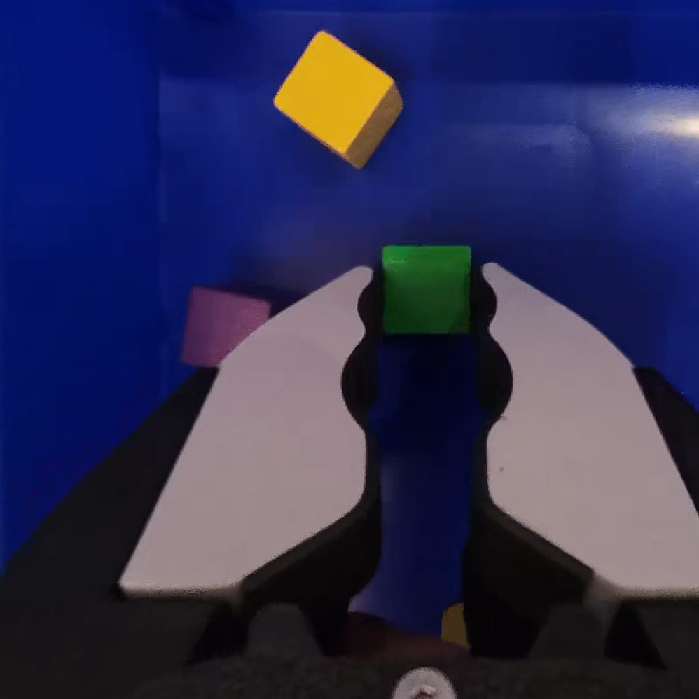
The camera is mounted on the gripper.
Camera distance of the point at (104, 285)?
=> 14.2 cm.
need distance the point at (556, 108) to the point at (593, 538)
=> 11.0 cm.
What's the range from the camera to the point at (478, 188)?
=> 14.0 cm.
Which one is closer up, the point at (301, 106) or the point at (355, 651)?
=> The point at (301, 106).
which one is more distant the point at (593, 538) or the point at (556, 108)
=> The point at (556, 108).
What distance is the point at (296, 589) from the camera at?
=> 7.0 cm.
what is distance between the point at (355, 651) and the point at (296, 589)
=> 10.0 cm.
